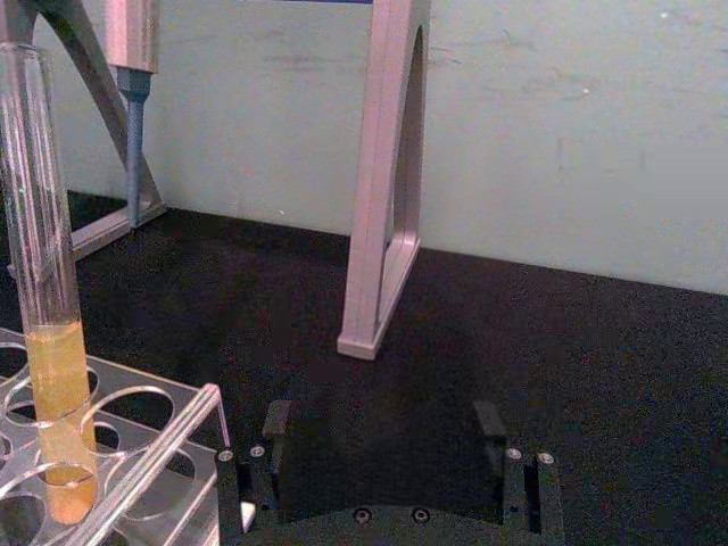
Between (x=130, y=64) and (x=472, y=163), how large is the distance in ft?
0.88

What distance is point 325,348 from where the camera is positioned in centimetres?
30.4

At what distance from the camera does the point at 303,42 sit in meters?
0.38

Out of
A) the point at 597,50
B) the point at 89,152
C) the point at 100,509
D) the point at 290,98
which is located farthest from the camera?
the point at 89,152

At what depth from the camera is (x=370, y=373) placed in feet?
0.93

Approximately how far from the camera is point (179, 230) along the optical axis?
45.0cm

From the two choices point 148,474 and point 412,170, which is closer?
point 148,474

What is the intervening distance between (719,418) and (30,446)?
1.130 ft

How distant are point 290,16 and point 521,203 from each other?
255 millimetres

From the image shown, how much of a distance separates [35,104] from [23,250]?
5.0 centimetres

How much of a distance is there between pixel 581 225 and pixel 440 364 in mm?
197

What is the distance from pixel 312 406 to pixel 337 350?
0.05 metres

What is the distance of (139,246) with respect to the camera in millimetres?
419

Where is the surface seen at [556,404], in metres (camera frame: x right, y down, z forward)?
(0.117, 0.078, 0.267)

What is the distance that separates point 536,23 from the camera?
1.086ft

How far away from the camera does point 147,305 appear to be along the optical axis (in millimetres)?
340

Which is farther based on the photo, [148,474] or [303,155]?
[303,155]

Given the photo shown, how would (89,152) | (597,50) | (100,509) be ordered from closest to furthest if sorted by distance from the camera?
1. (100,509)
2. (597,50)
3. (89,152)

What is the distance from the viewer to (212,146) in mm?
455

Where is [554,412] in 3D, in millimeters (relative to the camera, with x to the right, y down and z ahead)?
(113, 81, 261)

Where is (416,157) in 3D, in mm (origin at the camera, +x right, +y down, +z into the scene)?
(44, -91, 353)

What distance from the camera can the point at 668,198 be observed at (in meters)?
0.36

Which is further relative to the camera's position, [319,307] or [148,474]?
[319,307]
